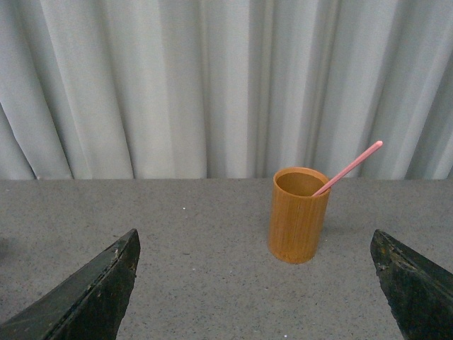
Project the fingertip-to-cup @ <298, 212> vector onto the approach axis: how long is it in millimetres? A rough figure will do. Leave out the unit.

231

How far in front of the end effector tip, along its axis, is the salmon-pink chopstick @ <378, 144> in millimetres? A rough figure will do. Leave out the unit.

223

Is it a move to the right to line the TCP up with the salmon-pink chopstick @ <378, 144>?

yes

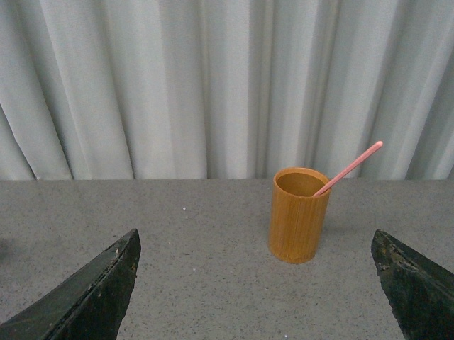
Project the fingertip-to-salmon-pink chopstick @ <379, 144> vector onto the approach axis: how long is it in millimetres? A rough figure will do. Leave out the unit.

224

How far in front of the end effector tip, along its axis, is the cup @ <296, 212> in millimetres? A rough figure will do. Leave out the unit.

232

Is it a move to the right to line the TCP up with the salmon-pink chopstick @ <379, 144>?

yes

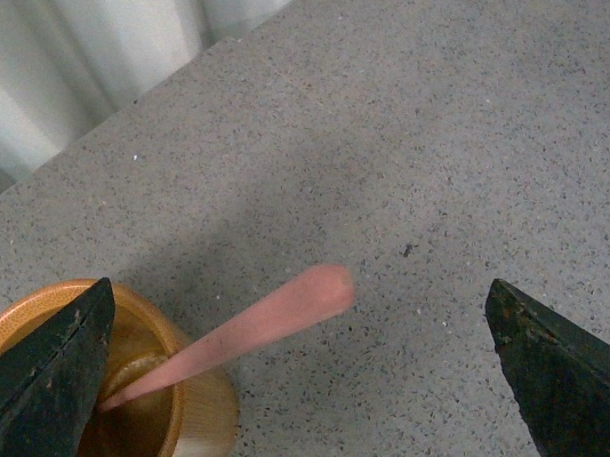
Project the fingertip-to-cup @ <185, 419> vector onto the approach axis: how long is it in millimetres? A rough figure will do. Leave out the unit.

10

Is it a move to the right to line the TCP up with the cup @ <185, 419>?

no

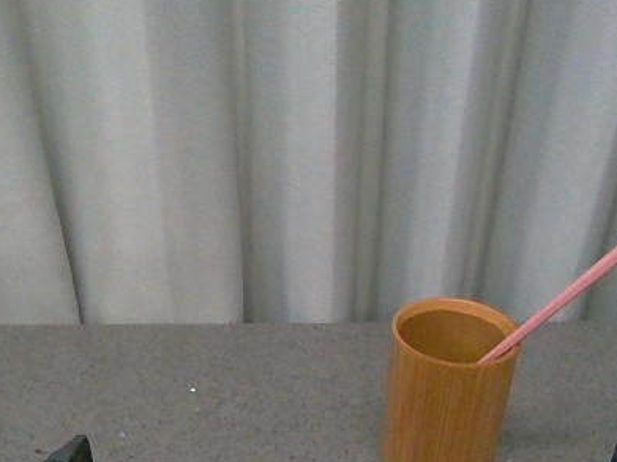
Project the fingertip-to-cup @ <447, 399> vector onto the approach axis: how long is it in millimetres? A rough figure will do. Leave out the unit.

231

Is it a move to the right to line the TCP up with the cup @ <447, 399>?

yes

